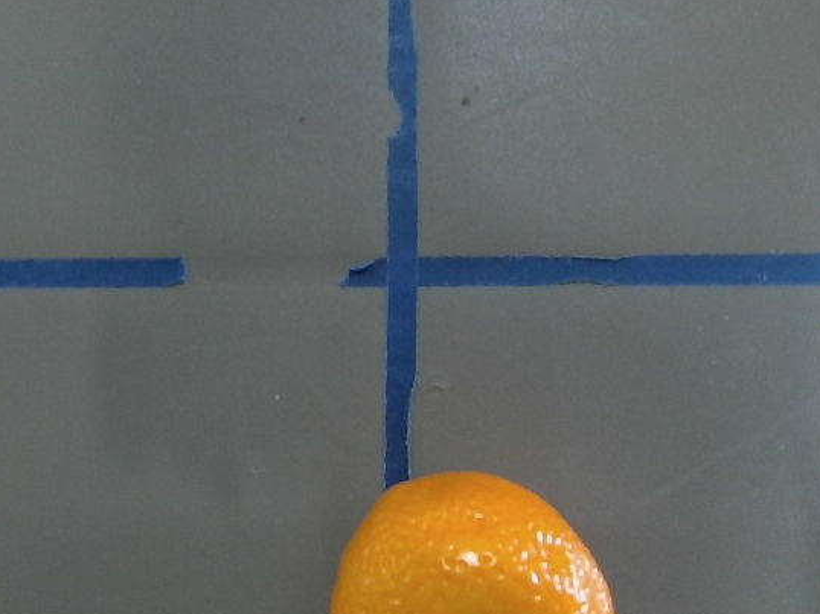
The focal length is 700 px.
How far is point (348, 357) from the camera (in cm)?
22.9
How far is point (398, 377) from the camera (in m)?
0.228
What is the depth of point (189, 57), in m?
0.244
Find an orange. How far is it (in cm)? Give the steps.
Pixel: (461, 562)
Edges: (340, 566), (598, 566)
Size in the image = 598 − 340 = 258 px
True size ≈ 6.5 cm
Distance = focal length × true size / size in the image = 700 × 6.5 / 258 = 17.6 cm
